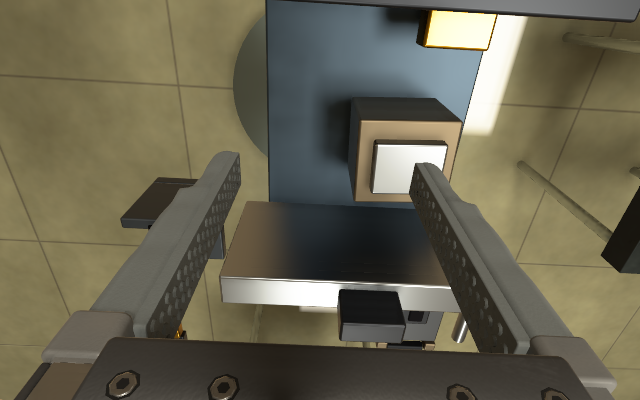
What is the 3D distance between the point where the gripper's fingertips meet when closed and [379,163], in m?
0.067

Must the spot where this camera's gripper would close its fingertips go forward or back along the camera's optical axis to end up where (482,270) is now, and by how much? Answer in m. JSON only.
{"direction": "back", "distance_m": 0.069}

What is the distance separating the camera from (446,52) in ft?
0.848

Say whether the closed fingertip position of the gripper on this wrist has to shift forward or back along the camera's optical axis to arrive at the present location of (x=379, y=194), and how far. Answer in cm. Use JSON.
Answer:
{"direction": "forward", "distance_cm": 7.9}

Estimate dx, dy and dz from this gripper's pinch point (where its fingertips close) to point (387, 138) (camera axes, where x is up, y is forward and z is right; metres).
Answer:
(0.027, 0.058, 0.040)

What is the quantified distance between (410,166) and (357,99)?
0.240 feet

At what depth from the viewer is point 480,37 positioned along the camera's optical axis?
0.206 metres

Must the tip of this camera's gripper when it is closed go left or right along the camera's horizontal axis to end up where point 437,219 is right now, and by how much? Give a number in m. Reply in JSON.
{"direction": "right", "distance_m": 0.040}

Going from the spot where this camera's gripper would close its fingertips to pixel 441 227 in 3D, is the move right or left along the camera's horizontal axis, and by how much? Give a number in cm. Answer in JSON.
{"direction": "right", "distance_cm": 4.0}

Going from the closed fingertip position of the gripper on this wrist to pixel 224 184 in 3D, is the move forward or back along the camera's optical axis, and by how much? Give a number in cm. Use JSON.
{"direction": "back", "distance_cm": 3.1}

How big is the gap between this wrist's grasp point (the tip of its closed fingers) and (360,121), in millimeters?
68

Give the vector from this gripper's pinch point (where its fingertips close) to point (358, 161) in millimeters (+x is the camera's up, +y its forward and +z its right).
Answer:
(13, 66, 22)

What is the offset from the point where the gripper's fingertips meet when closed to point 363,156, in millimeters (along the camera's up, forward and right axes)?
(16, 65, 25)

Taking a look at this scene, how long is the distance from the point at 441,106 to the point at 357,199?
89mm

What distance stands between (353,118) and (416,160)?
60 mm

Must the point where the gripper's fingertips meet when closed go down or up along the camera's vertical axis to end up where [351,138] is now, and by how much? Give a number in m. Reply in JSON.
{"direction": "up", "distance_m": 0.034}

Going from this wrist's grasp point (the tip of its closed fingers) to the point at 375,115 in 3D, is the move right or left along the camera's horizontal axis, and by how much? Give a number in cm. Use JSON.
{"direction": "right", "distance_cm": 3.3}

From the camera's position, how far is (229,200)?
0.147m

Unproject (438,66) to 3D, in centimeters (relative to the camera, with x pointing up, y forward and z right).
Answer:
(10.0, 26.3, 8.8)

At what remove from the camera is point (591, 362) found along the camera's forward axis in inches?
2.85
